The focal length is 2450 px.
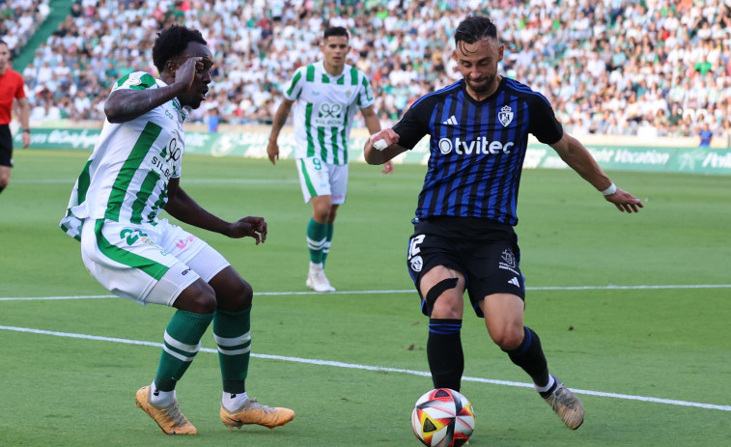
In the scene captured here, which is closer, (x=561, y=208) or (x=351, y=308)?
(x=351, y=308)

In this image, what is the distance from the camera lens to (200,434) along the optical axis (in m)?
11.5

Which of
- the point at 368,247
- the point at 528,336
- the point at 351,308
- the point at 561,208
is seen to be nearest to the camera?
the point at 528,336

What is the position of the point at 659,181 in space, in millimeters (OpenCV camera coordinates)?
(7004, -1014, 58562)

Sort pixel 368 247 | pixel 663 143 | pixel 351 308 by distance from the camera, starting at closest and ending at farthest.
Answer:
pixel 351 308, pixel 368 247, pixel 663 143

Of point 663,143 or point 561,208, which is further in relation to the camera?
point 663,143

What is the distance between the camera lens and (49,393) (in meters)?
13.1

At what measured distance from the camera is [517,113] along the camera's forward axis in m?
12.2

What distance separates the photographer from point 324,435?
11477mm

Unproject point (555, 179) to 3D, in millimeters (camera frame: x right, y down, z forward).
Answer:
(4674, -1091, 60312)

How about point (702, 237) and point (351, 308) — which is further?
point (702, 237)

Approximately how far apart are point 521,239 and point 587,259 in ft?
14.6

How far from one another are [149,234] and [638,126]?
56.9 meters

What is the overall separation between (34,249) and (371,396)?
15431 mm

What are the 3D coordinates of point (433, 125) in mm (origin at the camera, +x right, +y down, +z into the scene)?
(336, -489, 12187)

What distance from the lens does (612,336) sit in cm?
1778

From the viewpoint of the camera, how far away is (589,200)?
47.0 metres

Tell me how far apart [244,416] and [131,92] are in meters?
1.70

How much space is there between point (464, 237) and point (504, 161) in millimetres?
486

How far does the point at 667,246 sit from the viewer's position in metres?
31.2

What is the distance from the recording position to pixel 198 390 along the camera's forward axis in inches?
532

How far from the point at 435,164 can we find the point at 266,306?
27.2ft

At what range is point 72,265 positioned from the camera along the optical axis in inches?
1016
